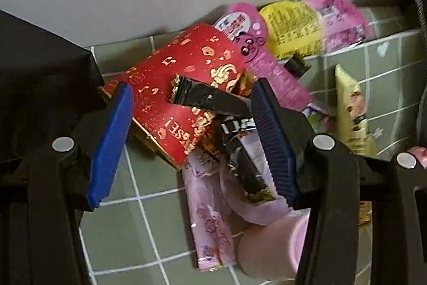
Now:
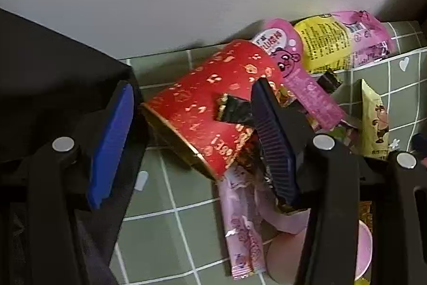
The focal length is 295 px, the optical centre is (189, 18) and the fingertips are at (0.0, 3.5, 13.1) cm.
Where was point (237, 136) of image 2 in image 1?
[193, 120]
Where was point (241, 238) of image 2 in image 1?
[208, 229]
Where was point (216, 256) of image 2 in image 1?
[182, 247]
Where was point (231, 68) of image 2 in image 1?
[187, 50]
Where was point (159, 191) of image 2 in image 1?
[122, 177]
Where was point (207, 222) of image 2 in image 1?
[171, 211]
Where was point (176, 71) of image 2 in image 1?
[139, 58]
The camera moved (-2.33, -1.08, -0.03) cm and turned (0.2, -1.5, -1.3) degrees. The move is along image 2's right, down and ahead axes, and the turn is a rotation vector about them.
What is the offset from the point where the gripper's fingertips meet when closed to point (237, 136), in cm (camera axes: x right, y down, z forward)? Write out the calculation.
Same point in image 1: (193, 120)
Lens distortion: noticeable, but triangulation still works here
Corrected for the turn = (193, 120) rotated by (-0.2, 1.5, 1.3) degrees = (198, 121)
Parallax in x = 198 - 237 = -39 px
Pixels from centre = 198 - 189 = 9 px
Depth = (focal length * move right - pixels from centre * move ahead) / parallax = (295 * (-2.33) - 9 * (-0.03)) / (-39) = (-687.35 - (-0.27)) / (-39) = -687.08 / (-39) = 17.6 cm
Right of the camera ~ 3.0 cm
Down from the camera ~ 7.6 cm
Offset = (right, down, depth) - fingertips = (3.0, 7.6, 17.6) - (0.0, 3.5, 13.1) = (3.0, 4.1, 4.5) cm
Would closing now pinch that exact spot? no
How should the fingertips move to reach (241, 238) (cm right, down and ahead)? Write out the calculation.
Same point in image 1: (208, 229)
Lens distortion: too large to triangulate
Depth ~ 16.7 cm
Right of the camera ~ 3.8 cm
Down from the camera ~ 16.0 cm
Offset = (right, down, depth) - fingertips = (3.8, 16.0, 16.7) - (0.0, 3.5, 13.1) = (3.8, 12.5, 3.6) cm
Would closing now pinch that exact spot? no
